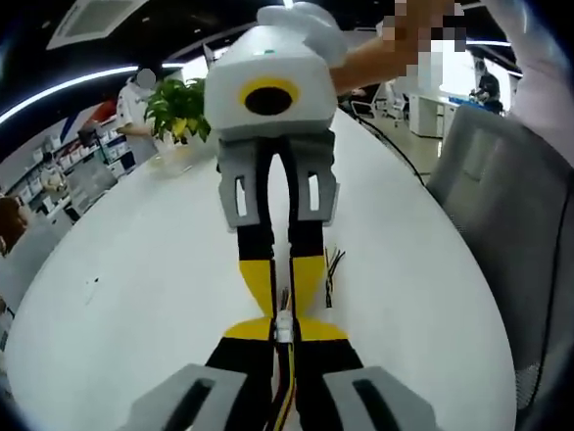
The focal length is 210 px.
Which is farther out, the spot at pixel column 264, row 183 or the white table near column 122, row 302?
The white table near column 122, row 302.
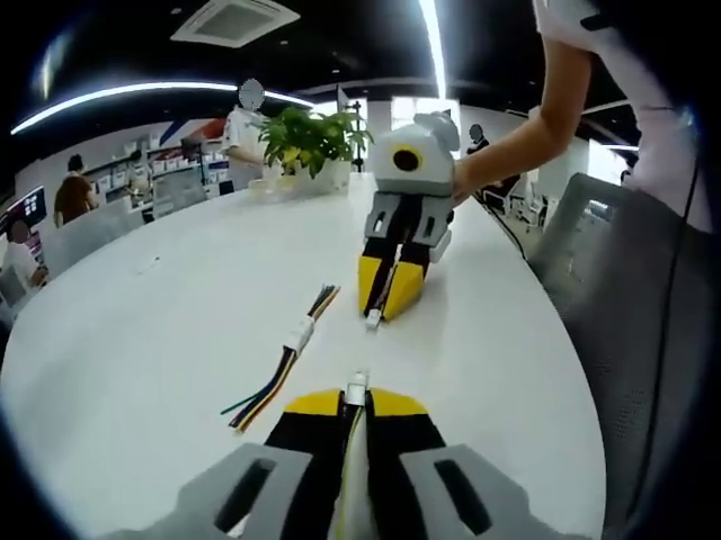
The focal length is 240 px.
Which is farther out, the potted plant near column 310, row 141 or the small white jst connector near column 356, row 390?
The potted plant.
